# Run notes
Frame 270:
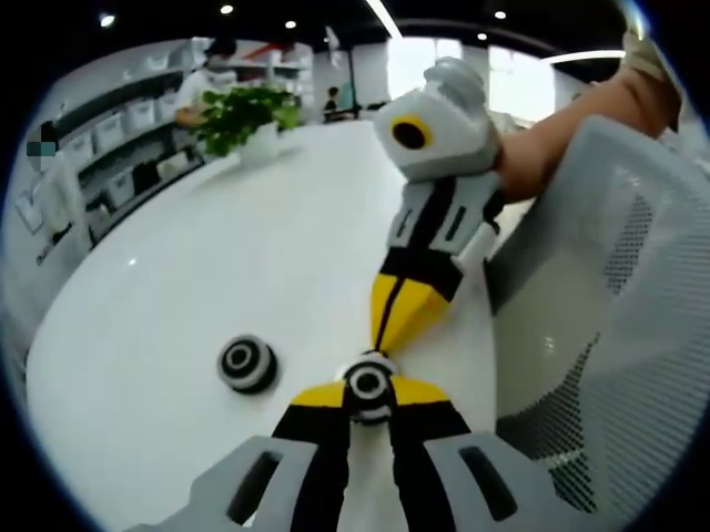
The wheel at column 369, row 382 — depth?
roughly 125 millimeters
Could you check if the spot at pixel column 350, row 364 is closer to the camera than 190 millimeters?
yes
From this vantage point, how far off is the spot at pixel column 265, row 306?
roughly 196 millimeters
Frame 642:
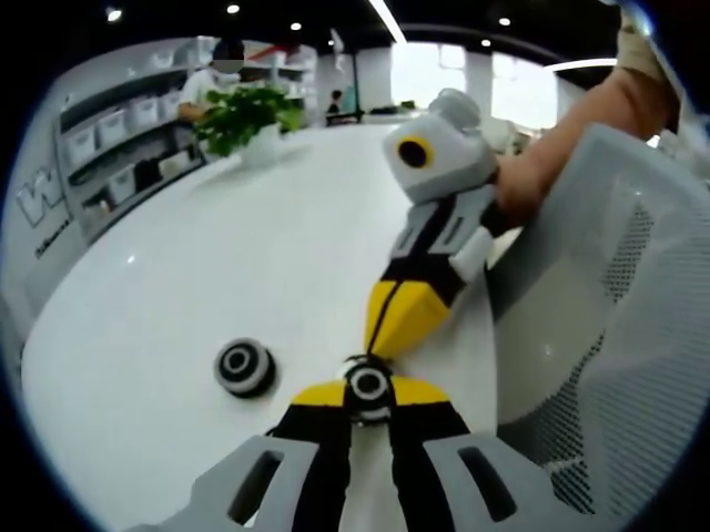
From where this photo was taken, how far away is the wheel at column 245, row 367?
roughly 127 millimeters
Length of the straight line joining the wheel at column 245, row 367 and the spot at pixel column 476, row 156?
roughly 198 millimeters
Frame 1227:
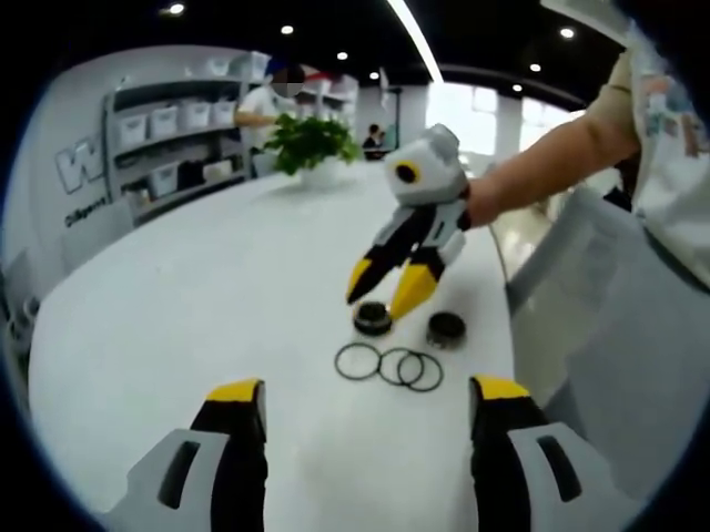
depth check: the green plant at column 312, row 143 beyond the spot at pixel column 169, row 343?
yes
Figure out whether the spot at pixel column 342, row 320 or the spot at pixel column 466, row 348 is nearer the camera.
the spot at pixel column 466, row 348
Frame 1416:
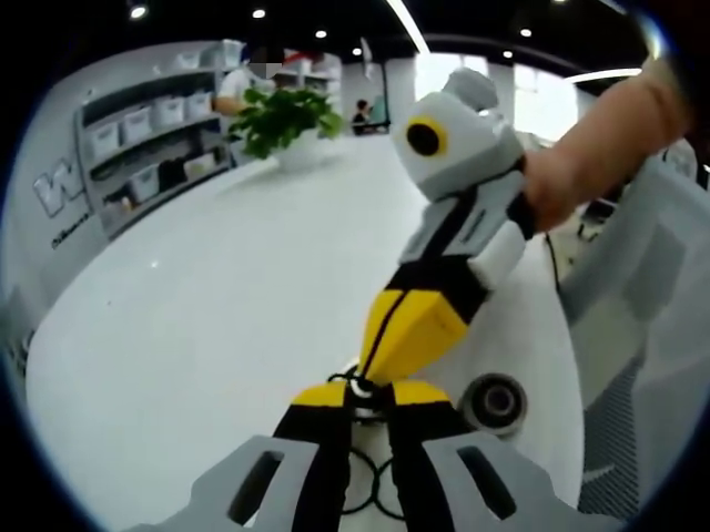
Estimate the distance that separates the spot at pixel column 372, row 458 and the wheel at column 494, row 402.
roughly 73 millimeters
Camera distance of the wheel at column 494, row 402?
roughly 99 millimeters
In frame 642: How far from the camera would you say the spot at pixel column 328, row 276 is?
roughly 221 millimeters
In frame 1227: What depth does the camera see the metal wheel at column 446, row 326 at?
roughly 222 millimeters
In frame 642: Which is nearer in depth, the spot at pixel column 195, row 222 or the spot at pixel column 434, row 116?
the spot at pixel column 434, row 116
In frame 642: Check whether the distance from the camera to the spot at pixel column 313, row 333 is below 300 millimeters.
yes
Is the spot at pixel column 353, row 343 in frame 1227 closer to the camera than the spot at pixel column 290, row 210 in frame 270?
yes
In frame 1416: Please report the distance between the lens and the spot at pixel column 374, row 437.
roughly 110 millimeters
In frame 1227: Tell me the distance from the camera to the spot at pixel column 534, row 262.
roughly 280 millimeters
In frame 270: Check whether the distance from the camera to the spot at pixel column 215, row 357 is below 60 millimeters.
no
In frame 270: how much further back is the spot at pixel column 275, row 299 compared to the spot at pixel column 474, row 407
roughly 84 millimeters
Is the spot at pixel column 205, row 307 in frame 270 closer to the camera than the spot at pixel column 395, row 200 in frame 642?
yes
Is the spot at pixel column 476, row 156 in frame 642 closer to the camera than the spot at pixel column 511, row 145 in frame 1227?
yes
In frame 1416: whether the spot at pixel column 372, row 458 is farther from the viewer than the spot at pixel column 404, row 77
no
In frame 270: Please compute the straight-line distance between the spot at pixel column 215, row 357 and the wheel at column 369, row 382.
roughly 129 millimeters
